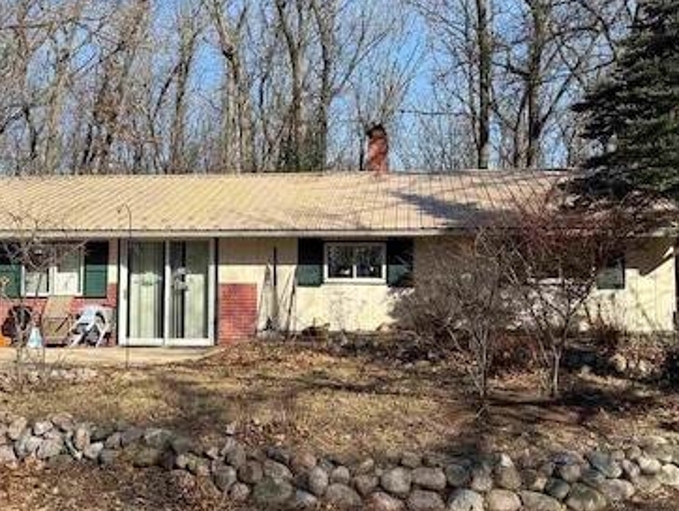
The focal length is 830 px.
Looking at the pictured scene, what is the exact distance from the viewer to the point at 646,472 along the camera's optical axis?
6651 mm

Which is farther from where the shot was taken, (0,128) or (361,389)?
(0,128)

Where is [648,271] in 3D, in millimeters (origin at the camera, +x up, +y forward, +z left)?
(-269, 14221, -5160)

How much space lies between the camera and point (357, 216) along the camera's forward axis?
1489 centimetres

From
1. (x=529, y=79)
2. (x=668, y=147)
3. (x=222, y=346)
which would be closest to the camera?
(x=668, y=147)

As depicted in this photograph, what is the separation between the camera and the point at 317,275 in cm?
1455

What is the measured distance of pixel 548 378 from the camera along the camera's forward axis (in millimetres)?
8695

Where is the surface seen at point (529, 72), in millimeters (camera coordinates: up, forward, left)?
(5577, 25669, -5782)

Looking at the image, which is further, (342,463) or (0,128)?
(0,128)

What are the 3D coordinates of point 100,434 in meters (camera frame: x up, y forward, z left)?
(-1.51, 6.89, 2.02)

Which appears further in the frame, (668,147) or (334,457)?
(668,147)

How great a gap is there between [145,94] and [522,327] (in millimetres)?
24521

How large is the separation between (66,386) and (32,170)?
22461 millimetres

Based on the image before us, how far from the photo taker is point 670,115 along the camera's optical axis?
11.2 m

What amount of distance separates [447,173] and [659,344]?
8.88m

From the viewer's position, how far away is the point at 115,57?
29.1 m

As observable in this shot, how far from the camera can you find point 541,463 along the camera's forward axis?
6.48m

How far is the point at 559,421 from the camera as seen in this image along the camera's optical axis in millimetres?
7686

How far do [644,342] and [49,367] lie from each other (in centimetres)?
757

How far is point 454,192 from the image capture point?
1658 centimetres

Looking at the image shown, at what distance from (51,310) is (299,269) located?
14.4ft

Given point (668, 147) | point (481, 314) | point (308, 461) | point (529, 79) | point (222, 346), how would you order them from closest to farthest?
point (308, 461) → point (481, 314) → point (668, 147) → point (222, 346) → point (529, 79)

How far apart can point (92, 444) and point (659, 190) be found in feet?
26.6
